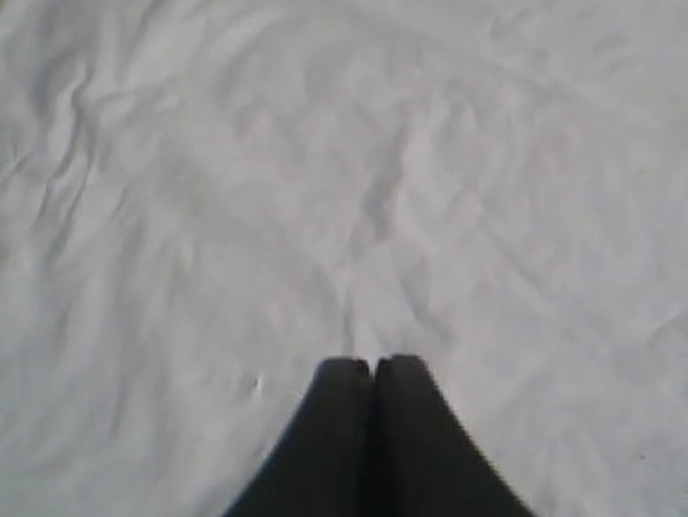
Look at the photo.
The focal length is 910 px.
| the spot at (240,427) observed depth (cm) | 37 |
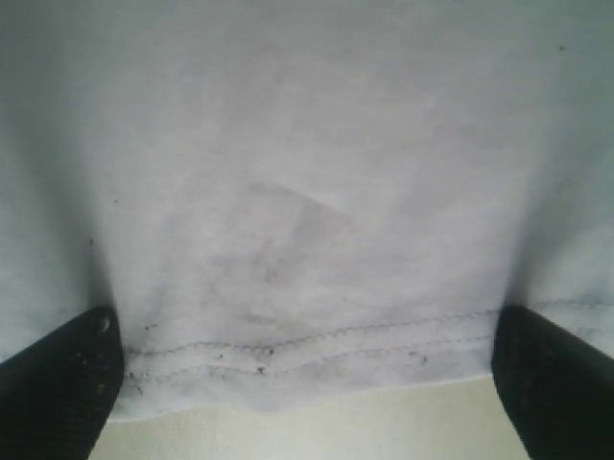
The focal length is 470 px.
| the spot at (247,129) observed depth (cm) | 10 |
